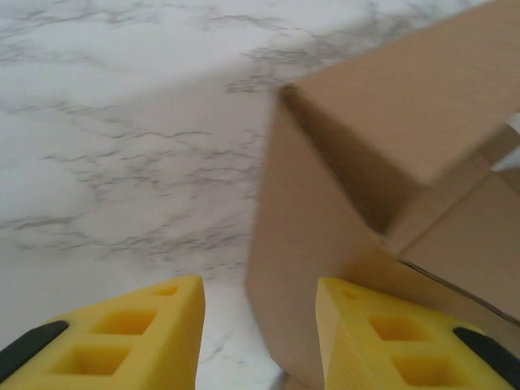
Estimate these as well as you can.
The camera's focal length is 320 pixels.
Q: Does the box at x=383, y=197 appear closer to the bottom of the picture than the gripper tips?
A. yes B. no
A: B. no
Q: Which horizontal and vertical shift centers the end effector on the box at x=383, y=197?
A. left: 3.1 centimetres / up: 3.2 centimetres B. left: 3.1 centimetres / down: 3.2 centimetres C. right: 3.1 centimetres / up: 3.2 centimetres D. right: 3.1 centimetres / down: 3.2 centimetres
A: C. right: 3.1 centimetres / up: 3.2 centimetres
